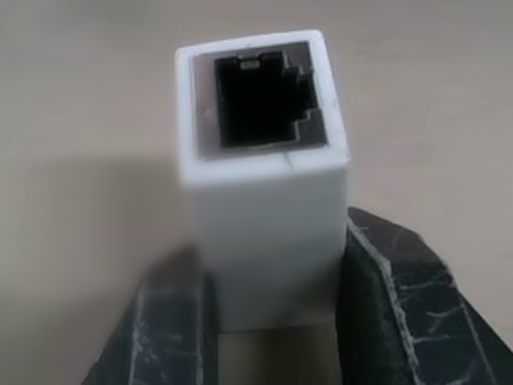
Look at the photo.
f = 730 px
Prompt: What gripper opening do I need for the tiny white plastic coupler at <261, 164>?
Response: 1.7cm

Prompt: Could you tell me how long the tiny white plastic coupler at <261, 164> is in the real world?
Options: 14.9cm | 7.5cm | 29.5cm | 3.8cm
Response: 3.8cm

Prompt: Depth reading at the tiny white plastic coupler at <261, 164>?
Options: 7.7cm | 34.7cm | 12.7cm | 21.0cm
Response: 7.7cm

